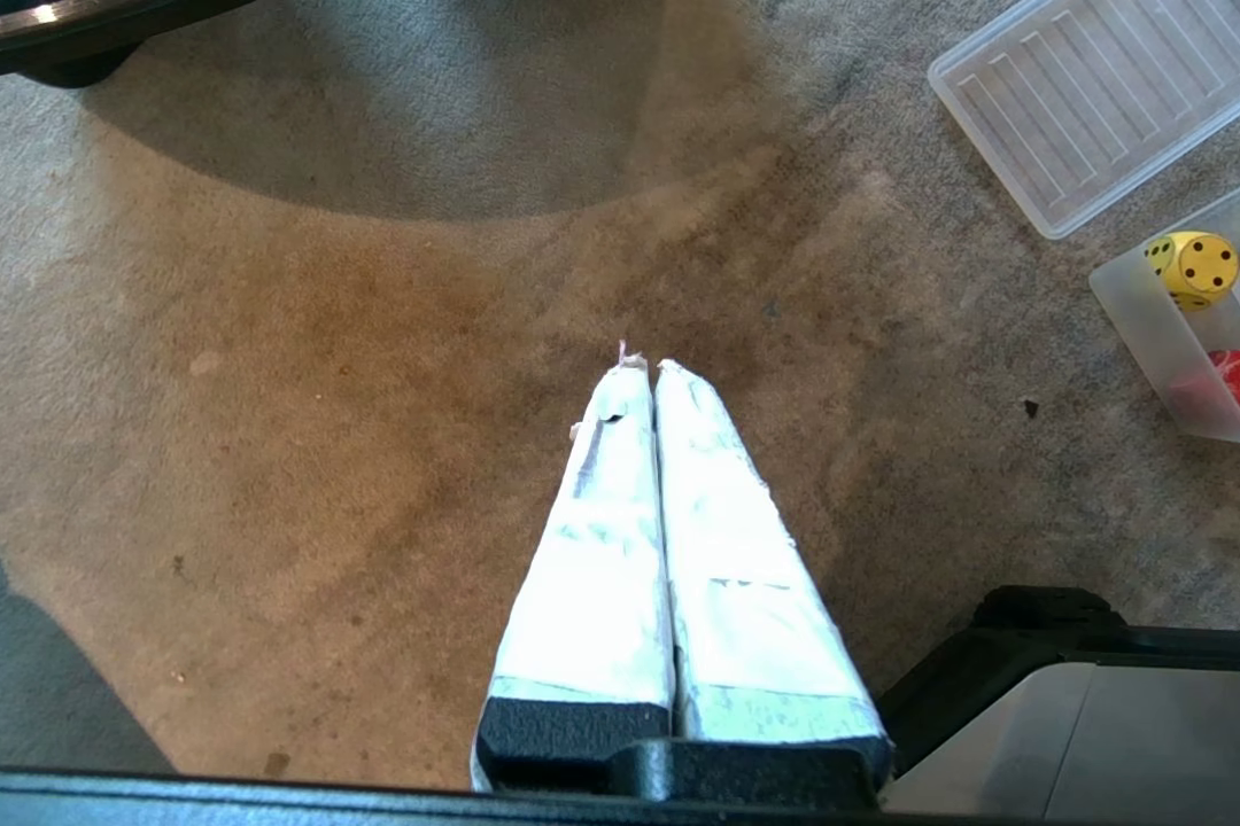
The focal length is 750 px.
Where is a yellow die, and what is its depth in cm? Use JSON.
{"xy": [1193, 256], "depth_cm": 57.7}
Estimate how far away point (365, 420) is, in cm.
64.0
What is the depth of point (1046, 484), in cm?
62.7
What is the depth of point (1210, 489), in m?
0.625
